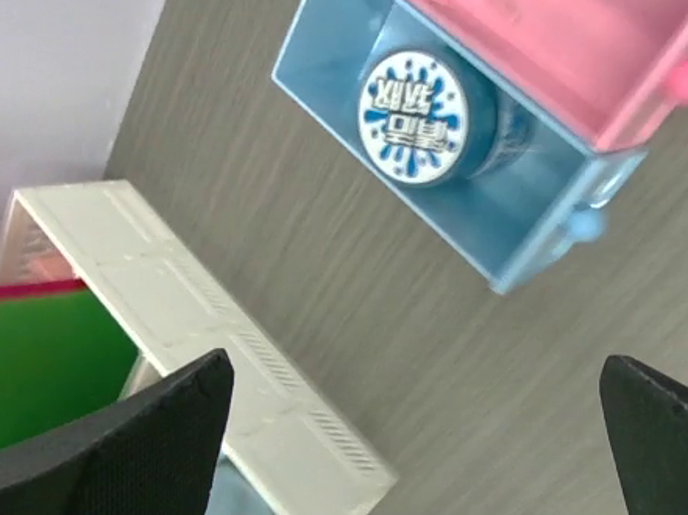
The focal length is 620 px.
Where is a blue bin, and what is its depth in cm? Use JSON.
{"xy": [514, 219], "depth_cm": 33.5}
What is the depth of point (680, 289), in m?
0.307
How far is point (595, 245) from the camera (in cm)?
32.4
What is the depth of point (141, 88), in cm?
46.7
